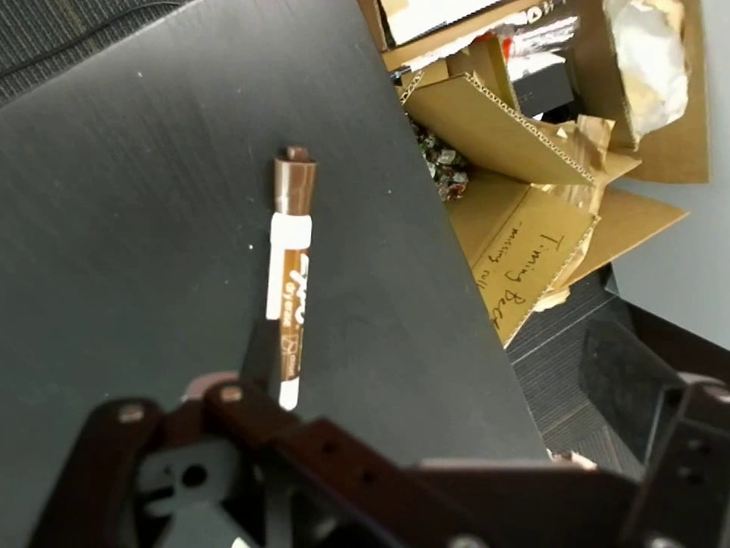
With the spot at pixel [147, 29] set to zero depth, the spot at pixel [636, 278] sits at 1026 millimetres.
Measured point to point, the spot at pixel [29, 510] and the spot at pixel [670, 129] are 931 millimetres apart.
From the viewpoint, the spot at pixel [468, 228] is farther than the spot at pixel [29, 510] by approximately 493 millimetres.
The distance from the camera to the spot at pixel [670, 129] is 872 millimetres.
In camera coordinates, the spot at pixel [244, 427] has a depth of 102 millimetres.
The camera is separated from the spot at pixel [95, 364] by 237 millimetres.
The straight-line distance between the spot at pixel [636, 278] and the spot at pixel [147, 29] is 1220 millimetres.
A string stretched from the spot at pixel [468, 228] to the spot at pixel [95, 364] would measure 573 millimetres.
